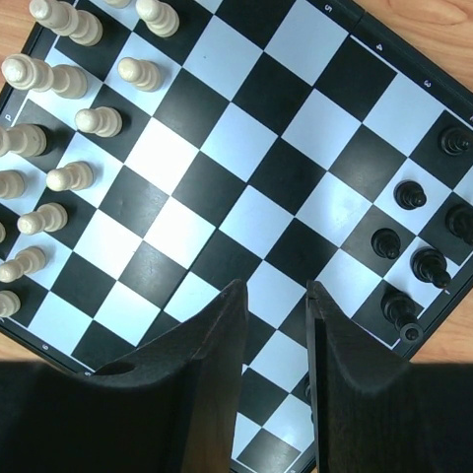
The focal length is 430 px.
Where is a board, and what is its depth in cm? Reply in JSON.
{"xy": [254, 165], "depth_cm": 23.6}
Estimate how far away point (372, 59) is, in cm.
22.2
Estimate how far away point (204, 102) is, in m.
0.230
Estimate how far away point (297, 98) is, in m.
0.228
